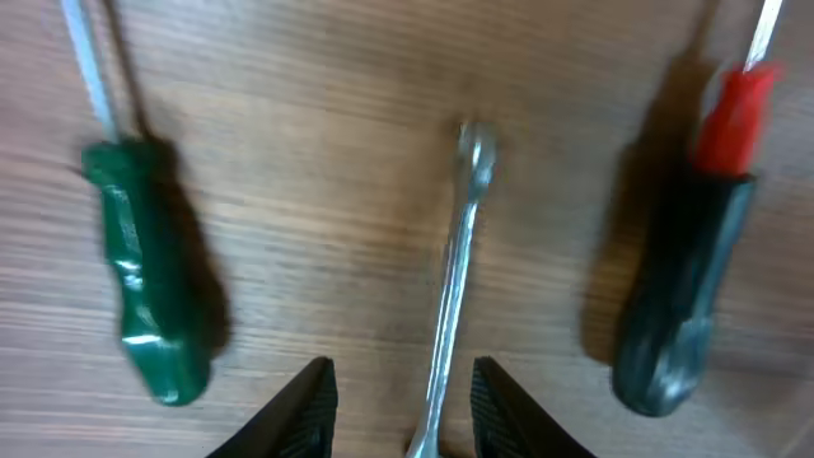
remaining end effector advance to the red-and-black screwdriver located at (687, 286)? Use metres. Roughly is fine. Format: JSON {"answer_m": 0.02}
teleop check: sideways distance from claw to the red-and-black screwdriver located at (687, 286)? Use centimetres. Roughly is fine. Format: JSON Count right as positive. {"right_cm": 7}
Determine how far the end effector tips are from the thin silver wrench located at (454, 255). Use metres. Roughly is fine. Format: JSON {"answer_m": 0.04}
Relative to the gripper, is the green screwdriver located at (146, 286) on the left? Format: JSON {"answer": true}
